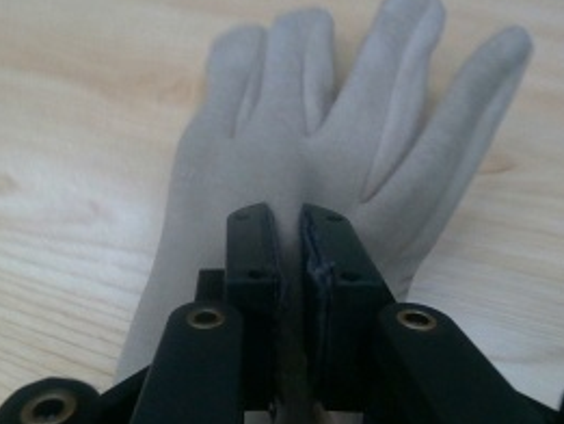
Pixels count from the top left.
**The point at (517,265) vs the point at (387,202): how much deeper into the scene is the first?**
4.4 cm

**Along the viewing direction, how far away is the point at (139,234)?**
15.1 cm

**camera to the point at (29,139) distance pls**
16.9 cm

